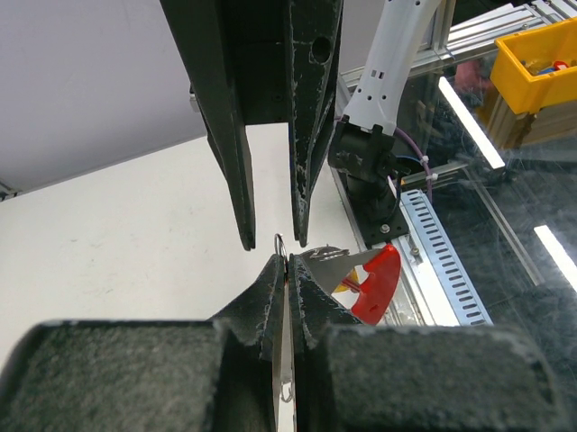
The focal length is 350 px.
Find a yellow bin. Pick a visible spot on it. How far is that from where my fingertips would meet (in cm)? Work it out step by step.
Where the fingertips would meet: at (289, 262), depth ≈ 14.9 cm
Yellow bin: at (550, 44), depth ≈ 60.7 cm
Forward = object depth - fingertip depth = 60.7 - 14.9 = 45.8 cm
Right of the fingertips ≈ 45.4 cm
Down from the fingertips ≈ -32.2 cm
Total distance = sqrt(forward^2 + right^2 + down^2) = sqrt(45.8^2 + 45.4^2 + (-32.2)^2) = 72.1 cm
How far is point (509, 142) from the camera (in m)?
0.575
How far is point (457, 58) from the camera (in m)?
0.701
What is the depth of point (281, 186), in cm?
62.6
